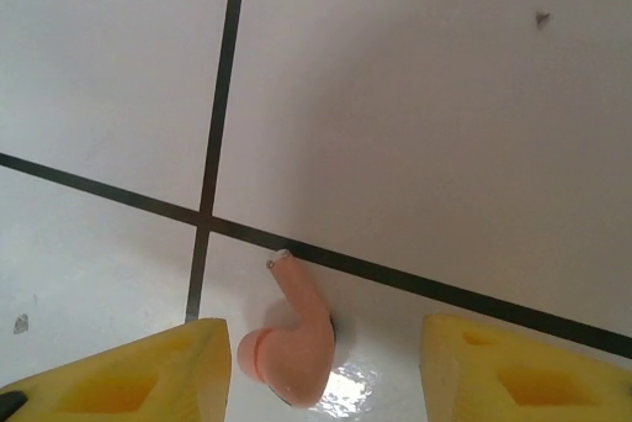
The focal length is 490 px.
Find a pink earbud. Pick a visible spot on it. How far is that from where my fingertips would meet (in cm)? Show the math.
Where the fingertips would meet: at (324, 341), depth ≈ 9.3 cm
Pink earbud: at (291, 343), depth ≈ 11.0 cm
Forward = object depth - fingertip depth = 11.0 - 9.3 = 1.7 cm
Right of the fingertips ≈ -0.7 cm
Down from the fingertips ≈ 0.7 cm
Straight-line distance = √(forward² + right² + down²) = √(1.7² + (-0.7)² + 0.7²) = 2.0 cm
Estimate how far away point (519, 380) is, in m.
0.07
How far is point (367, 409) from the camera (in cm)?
10.9
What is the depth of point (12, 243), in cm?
15.1
